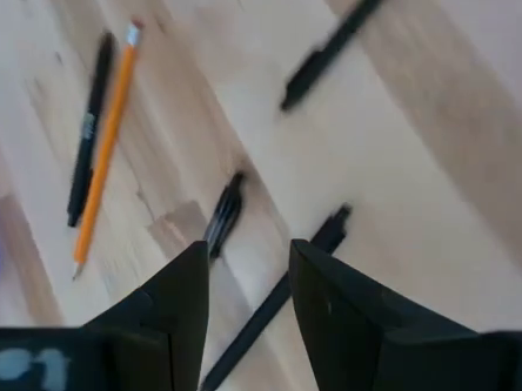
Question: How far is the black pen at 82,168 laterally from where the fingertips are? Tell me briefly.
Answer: For the black pen at 82,168: 107 mm to the left.

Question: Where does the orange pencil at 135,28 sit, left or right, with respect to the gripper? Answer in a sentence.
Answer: I'm going with left.

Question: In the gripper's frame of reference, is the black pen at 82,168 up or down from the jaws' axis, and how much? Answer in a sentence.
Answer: The up/down move of the end effector in its own frame that lines it up with the black pen at 82,168 is 21 mm down.

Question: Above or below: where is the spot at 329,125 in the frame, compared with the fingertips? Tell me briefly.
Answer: The spot at 329,125 appears above the fingertips in the frame.

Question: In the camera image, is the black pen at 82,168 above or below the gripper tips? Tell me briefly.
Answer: The black pen at 82,168 appears above the gripper tips in the camera image.

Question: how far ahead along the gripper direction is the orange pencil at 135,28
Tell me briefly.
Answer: Roughly 198 mm.

